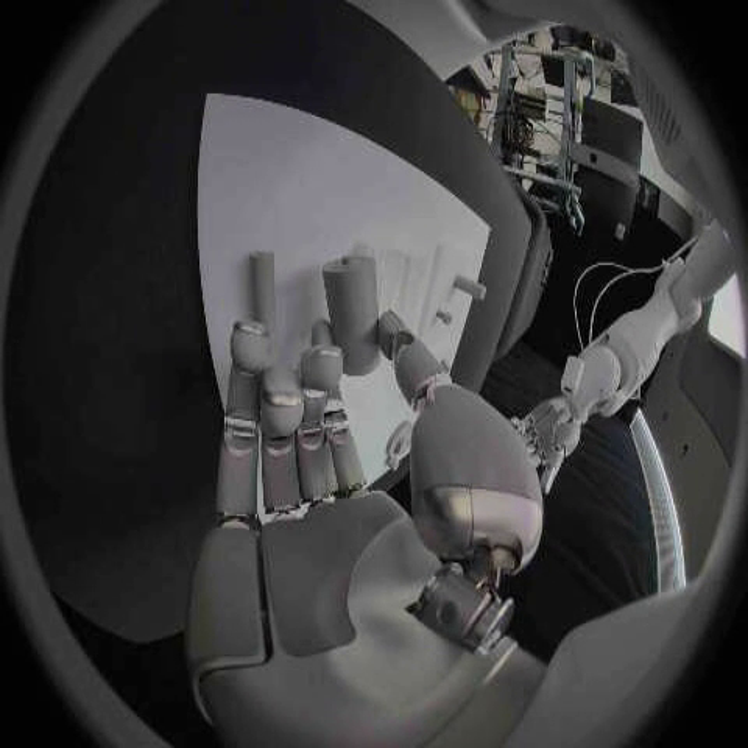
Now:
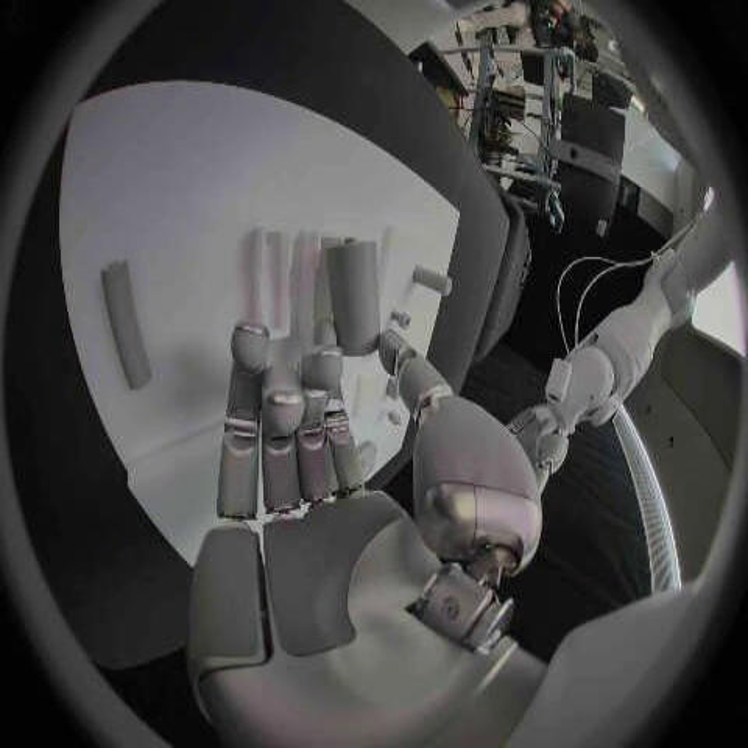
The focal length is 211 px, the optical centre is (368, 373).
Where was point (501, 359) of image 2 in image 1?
[520, 357]
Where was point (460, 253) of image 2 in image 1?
[488, 260]
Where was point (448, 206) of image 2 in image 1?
[481, 222]
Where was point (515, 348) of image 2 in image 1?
[535, 347]
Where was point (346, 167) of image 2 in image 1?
[413, 199]
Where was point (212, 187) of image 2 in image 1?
[327, 210]
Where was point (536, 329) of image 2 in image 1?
[557, 329]
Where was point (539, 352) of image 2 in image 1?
[560, 353]
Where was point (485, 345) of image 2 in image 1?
[506, 342]
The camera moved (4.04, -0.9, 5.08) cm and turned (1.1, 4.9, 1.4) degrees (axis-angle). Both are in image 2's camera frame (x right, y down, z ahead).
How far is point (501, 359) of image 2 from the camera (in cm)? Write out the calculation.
In image 1: (520, 357)
Lens distortion: too large to triangulate
Estimated depth ≈ 238.4 cm
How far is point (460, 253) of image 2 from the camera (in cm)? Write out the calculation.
In image 1: (488, 260)
Lens distortion: too large to triangulate
Estimated depth ≈ 31.3 cm
